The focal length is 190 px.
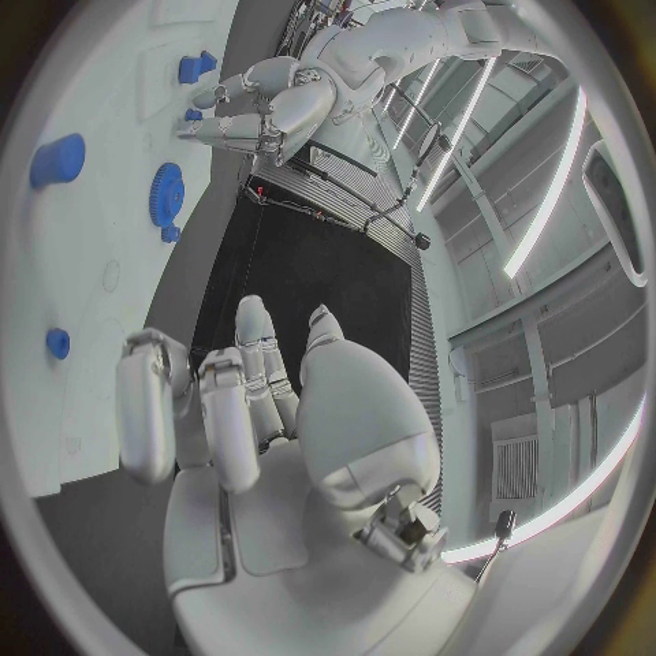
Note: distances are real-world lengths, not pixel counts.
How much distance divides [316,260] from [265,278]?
302 millimetres

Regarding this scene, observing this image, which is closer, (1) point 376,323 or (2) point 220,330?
(2) point 220,330

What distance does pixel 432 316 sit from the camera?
5.525ft

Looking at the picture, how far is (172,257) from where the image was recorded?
0.757ft

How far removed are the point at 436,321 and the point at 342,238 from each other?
1.269m

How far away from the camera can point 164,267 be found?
202 millimetres

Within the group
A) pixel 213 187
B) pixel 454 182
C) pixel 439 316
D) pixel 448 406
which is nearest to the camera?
pixel 213 187

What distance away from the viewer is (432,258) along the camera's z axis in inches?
82.26

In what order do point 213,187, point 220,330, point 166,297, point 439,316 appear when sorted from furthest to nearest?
point 439,316 > point 220,330 > point 213,187 > point 166,297

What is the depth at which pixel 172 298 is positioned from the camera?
0.865 ft

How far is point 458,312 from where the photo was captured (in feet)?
6.608

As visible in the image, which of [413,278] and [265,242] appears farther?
[413,278]

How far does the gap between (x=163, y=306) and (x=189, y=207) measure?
0.453 ft

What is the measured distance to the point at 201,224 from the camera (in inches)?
12.74

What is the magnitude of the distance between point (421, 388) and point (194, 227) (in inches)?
61.40

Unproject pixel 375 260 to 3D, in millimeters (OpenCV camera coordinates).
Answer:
(369, -377, 1226)

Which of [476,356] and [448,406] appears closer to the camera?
[448,406]

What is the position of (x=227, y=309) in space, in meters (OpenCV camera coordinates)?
(-0.417, -0.064, 0.749)

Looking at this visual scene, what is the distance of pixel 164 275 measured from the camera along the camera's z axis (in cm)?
21.4

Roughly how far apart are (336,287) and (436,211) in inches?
114.15

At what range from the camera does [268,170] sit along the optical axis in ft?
2.954

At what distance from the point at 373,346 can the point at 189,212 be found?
3.471 ft

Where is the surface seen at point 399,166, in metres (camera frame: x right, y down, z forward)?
(1.282, -2.145, 2.453)
